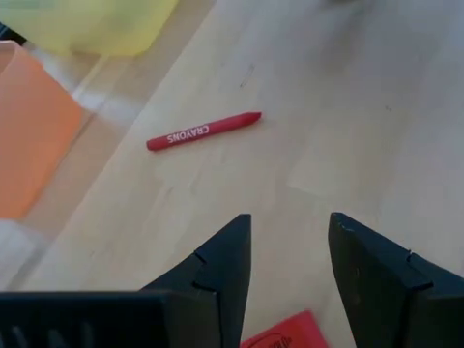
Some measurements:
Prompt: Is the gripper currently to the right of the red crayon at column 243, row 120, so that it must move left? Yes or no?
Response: yes

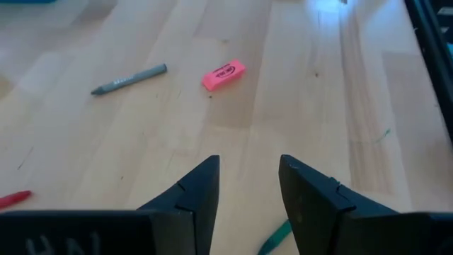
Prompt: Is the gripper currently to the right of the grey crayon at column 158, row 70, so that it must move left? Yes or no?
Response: yes

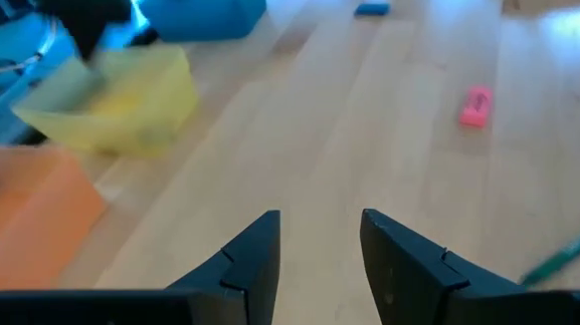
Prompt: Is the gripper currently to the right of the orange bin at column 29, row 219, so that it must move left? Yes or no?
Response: yes

